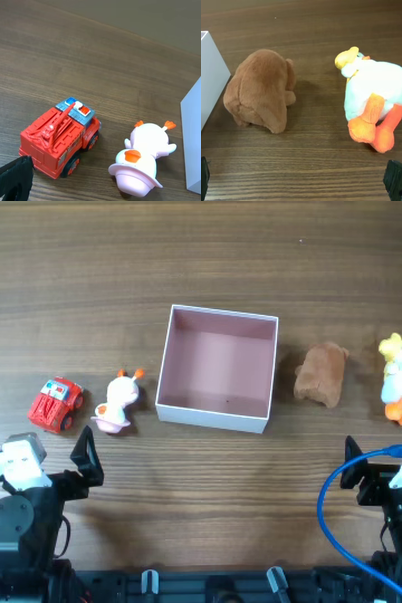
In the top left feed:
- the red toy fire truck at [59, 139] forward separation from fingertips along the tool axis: 0.070 meters
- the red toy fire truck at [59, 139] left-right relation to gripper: left
